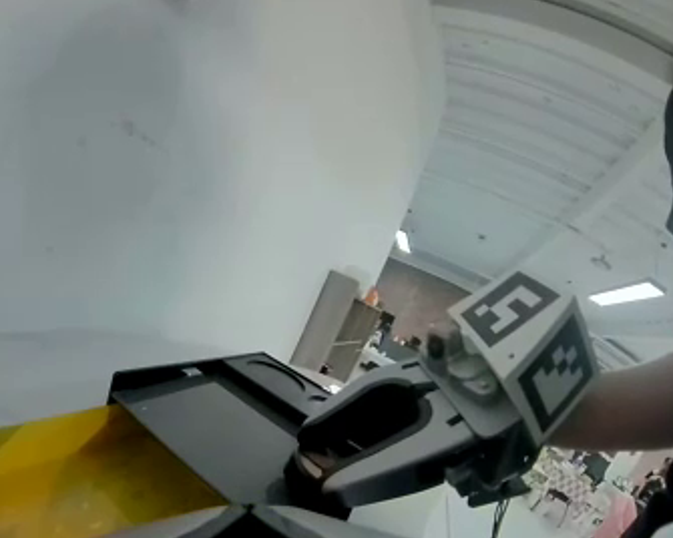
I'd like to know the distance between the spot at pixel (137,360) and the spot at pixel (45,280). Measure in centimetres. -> Estimated: 17.8 centimetres.
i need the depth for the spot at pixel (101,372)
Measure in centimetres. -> Roughly 28.4 centimetres from the viewpoint.
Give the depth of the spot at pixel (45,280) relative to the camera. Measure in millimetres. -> Looks like 292 millimetres.
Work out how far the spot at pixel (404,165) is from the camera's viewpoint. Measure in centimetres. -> Estimated at 173.7 centimetres.
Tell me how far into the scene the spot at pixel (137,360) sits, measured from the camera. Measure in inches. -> It's roughly 14.3 inches from the lens.
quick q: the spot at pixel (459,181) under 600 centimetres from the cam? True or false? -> true
